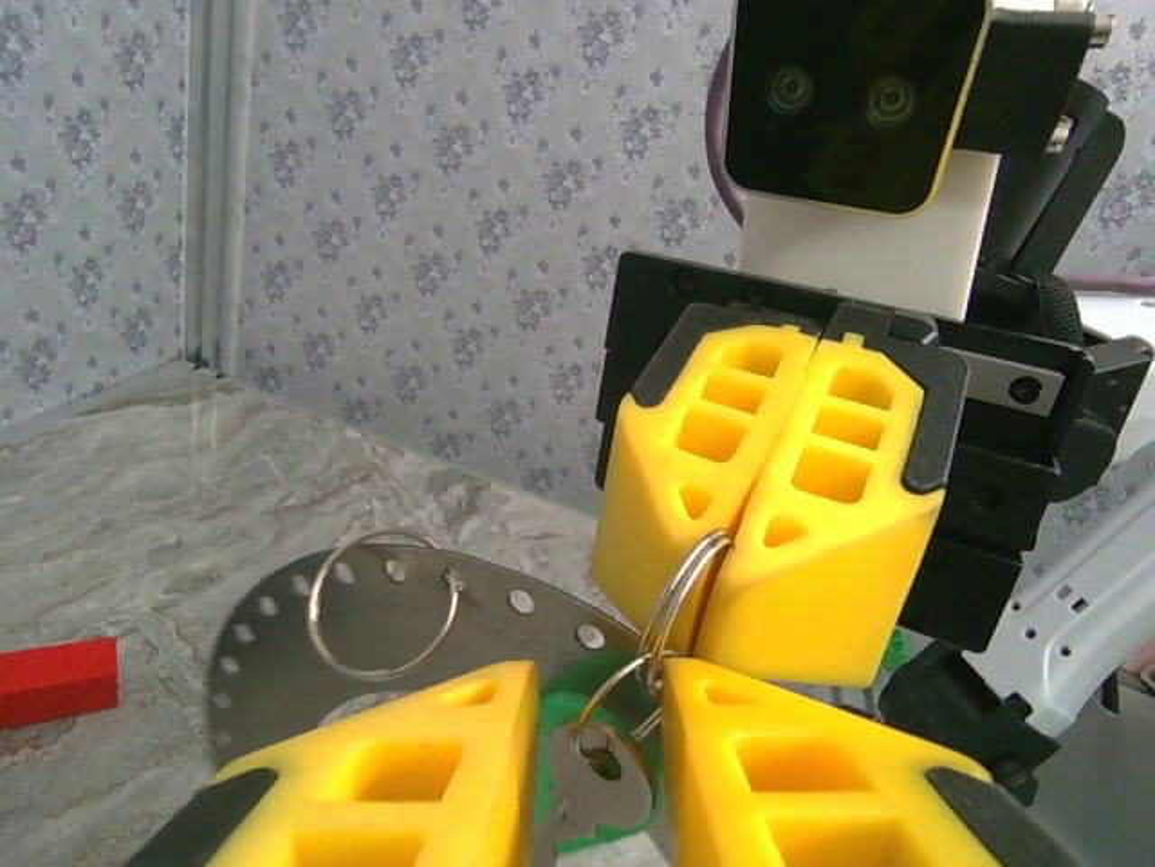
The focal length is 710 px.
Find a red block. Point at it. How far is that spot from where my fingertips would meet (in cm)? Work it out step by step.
Where the fingertips would meet: pixel (596, 701), depth ≈ 9.3 cm
Red block: pixel (55, 678), depth ≈ 38.5 cm
Forward = object depth − fingertip depth = 38.5 − 9.3 = 29.2 cm
Right of the fingertips ≈ -29.4 cm
Down from the fingertips ≈ 9.9 cm
Distance = √(forward² + right² + down²) = √(29.2² + (-29.4)² + 9.9²) = 42.6 cm
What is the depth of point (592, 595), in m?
0.617
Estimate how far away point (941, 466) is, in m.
0.104
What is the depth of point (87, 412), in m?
0.645
